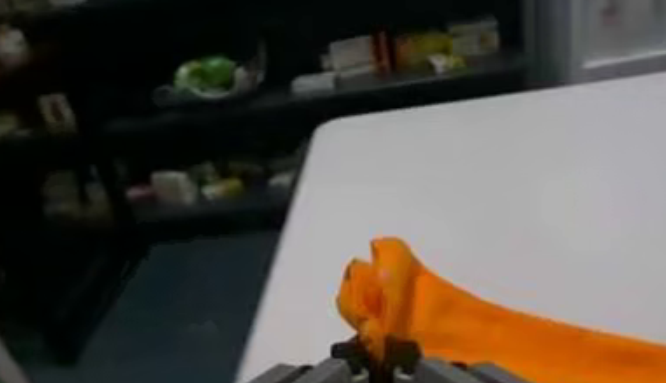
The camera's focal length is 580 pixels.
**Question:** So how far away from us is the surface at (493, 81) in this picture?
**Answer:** roughly 173.8 cm

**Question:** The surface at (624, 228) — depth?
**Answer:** roughly 37.2 cm

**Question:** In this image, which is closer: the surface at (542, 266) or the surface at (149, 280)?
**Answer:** the surface at (542, 266)

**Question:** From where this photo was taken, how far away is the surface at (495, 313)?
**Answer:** roughly 27.8 cm

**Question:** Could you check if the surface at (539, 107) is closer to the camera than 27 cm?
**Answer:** no

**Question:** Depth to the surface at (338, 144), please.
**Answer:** roughly 58.4 cm

